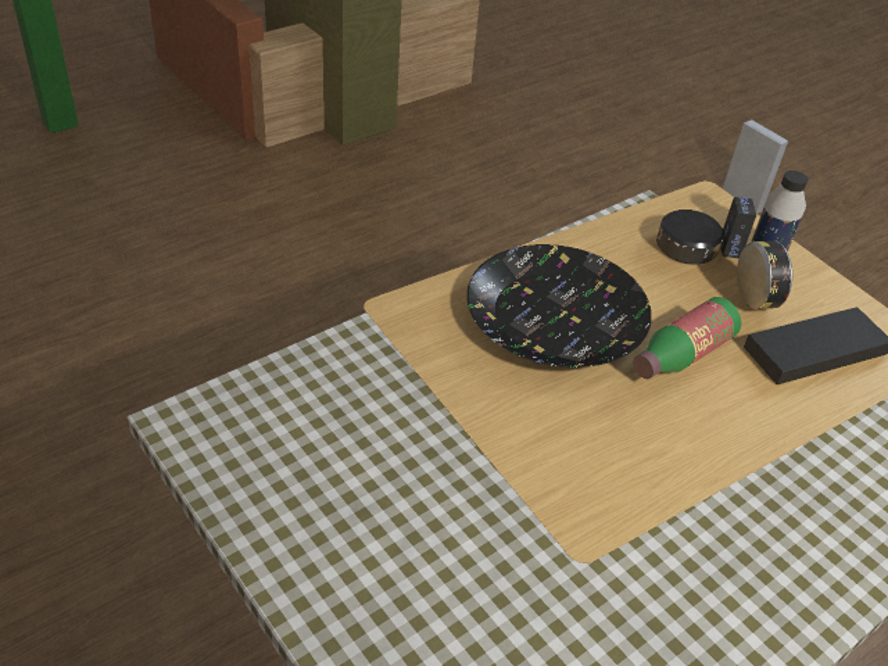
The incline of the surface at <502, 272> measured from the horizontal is 29 deg.
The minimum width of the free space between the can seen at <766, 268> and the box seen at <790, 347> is 29 millimetres.
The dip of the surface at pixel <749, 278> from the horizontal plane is 90 deg.
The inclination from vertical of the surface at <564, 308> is 90 deg.
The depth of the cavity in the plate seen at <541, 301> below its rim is 20 millimetres.
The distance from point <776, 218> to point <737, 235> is 54 millimetres.
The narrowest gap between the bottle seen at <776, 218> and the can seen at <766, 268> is 40 millimetres.
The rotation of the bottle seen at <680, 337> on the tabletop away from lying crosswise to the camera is 40 deg.
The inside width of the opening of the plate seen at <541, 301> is 222 millimetres.
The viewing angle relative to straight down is 47 deg.
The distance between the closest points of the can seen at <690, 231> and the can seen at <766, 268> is 40 millimetres.
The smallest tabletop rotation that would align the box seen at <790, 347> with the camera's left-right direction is 22 deg.
